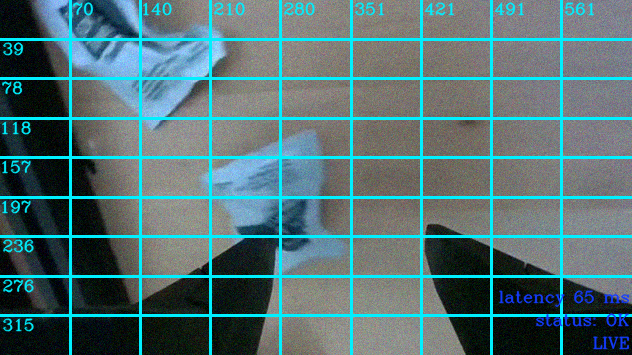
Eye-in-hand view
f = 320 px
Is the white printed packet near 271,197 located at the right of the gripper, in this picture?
no

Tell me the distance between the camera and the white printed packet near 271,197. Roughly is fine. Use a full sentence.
From where the picture was taken, the white printed packet near 271,197 is about 109 millimetres away.

